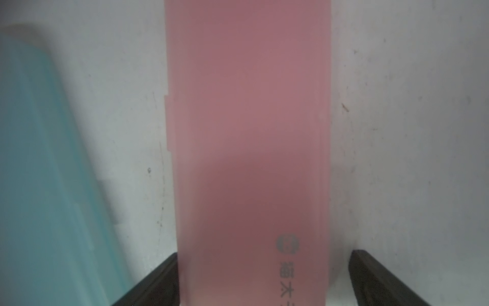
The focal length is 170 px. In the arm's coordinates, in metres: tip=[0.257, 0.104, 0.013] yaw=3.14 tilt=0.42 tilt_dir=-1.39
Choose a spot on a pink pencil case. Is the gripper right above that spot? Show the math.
Pink pencil case: pixel (248, 132)
Going straight down, the gripper lands at: (260, 254)
Offset right in the picture ≈ -0.006 m
Offset up in the picture ≈ 0.063 m
Picture right, in the arm's axes = (cos(yaw), sin(yaw)) = (cos(3.14), sin(3.14)) = (-1.000, 0.002)
Picture up, in the arm's axes = (-sin(yaw), cos(yaw)) = (-0.002, -1.000)
Move = offset right * picture right + offset up * picture up = -0.006 * (-1.000, 0.002) + 0.063 * (-0.002, -1.000) = (0.006, -0.063) m
Goal = tip + move = (0.257, 0.104) + (0.006, -0.063) = (0.263, 0.041) m
Distance to move = sqrt(0.006^2 + (-0.063)^2) = 0.063 m
Lined up (within 0.02 m)? 0.063 >= 0.02, so no
